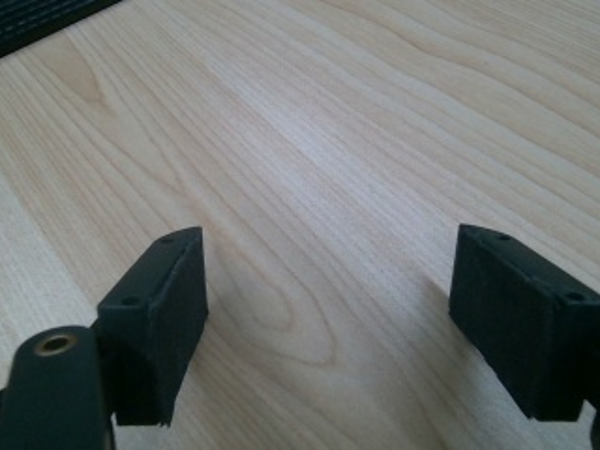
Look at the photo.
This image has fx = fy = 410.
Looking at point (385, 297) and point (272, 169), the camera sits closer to point (385, 297).
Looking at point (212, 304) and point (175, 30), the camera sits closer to point (212, 304).
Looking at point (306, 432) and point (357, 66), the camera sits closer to point (306, 432).
